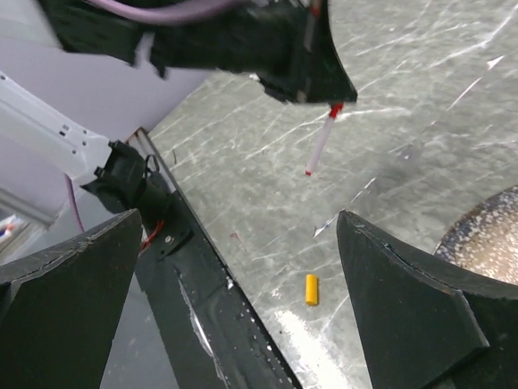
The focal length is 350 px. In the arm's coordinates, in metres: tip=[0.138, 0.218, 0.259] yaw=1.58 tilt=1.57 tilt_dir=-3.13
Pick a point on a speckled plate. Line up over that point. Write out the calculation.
Speckled plate: at (486, 242)
Where the gripper would land: (395, 349)
Gap right in the image ≈ 0.102 m
Gap up in the image ≈ 0.075 m
Image right, in the arm's axes = (cos(yaw), sin(yaw)) = (cos(1.58), sin(1.58)) = (-0.009, 1.000)
Image up, in the arm's axes = (-sin(yaw), cos(yaw)) = (-1.000, -0.009)
Move = gap right * image right + gap up * image up = 0.102 * (-0.009, 1.000) + 0.075 * (-1.000, -0.009) = (-0.076, 0.101) m
Target = tip + move = (0.138, 0.218) + (-0.076, 0.101) = (0.062, 0.319) m
Length of the move = sqrt((-0.076)^2 + 0.101^2) = 0.126 m
Already lined up (within 0.02 m)? 0.126 >= 0.02, so no
